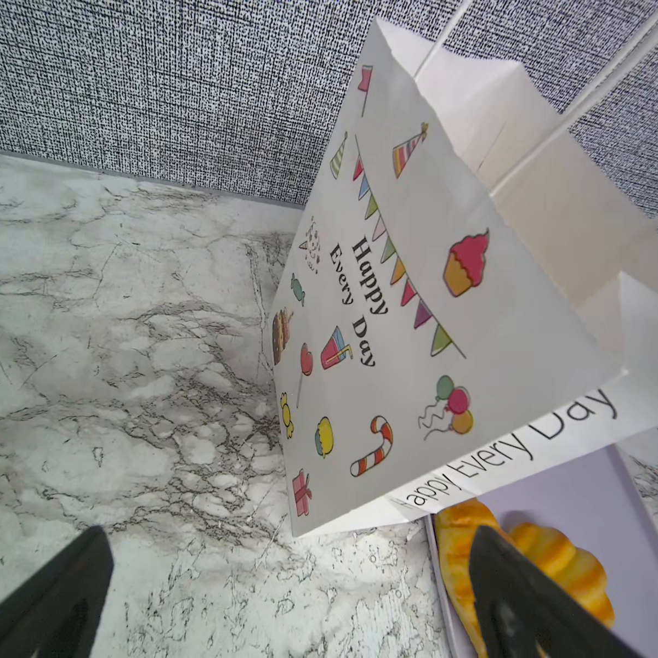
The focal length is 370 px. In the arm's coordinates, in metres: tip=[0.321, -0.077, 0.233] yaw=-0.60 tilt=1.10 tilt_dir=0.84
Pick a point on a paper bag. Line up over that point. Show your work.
Paper bag: at (488, 334)
Spot straight below the gripper: (208, 594)
Error right in the picture ≈ 0.074 m
Error up in the picture ≈ 0.066 m
Picture right, in the arm's axes = (cos(yaw), sin(yaw)) = (cos(-0.60), sin(-0.60)) = (0.825, -0.565)
Picture up, in the arm's axes = (-sin(yaw), cos(yaw)) = (0.565, 0.825)
Move = error right · picture right + error up · picture up = 0.074 · (0.825, -0.565) + 0.066 · (0.565, 0.825) = (0.098, 0.013) m
New position = tip + move = (0.321, -0.077) + (0.098, 0.013) = (0.419, -0.064) m
Distance to move = √(0.098² + 0.013²) = 0.099 m
Lined up before the move (within 0.02 m)? 0.099 ≥ 0.02, so no
